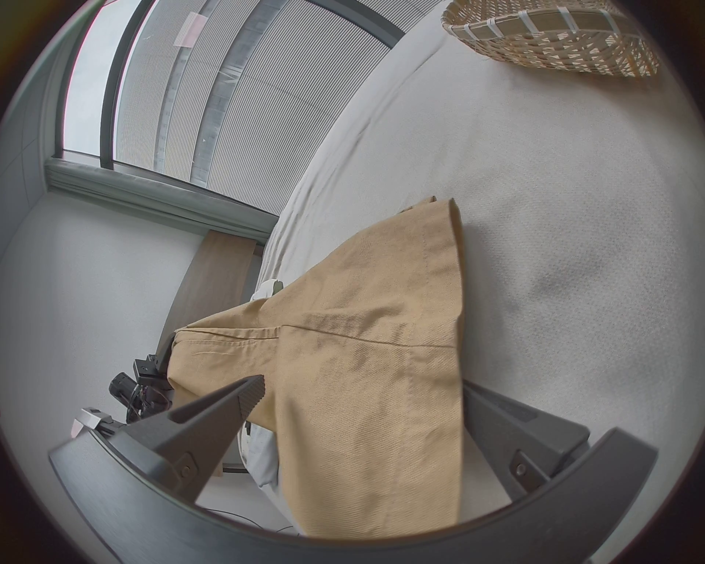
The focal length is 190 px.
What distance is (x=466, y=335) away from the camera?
106mm

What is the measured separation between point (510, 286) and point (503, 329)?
25mm

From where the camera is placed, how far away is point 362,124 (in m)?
0.382

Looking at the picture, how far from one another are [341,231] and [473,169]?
21.7 cm

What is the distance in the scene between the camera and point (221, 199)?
1.100 m

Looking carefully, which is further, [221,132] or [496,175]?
[221,132]

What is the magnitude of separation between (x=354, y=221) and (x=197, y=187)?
59.57 inches

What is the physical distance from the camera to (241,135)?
0.888 meters

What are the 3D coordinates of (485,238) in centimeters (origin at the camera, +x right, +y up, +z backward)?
(9.0, 3.0, -11.0)

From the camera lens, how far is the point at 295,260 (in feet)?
1.687

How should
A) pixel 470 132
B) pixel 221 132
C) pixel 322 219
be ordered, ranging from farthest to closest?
pixel 221 132
pixel 322 219
pixel 470 132

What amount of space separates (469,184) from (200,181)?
1641 millimetres

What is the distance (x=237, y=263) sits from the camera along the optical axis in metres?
1.210

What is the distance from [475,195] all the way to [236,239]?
1.569 meters

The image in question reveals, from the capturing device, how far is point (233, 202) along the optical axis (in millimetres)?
1142

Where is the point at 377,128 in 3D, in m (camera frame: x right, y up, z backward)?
(0.050, 0.305, -0.310)

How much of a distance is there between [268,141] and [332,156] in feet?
2.668

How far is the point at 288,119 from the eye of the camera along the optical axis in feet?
2.873

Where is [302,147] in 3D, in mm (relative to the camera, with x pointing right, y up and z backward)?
(-313, 848, -1017)

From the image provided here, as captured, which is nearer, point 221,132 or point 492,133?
point 492,133

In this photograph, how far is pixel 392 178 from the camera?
221 mm

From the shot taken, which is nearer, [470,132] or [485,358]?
[485,358]

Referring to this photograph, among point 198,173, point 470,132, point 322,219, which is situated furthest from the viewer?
point 198,173
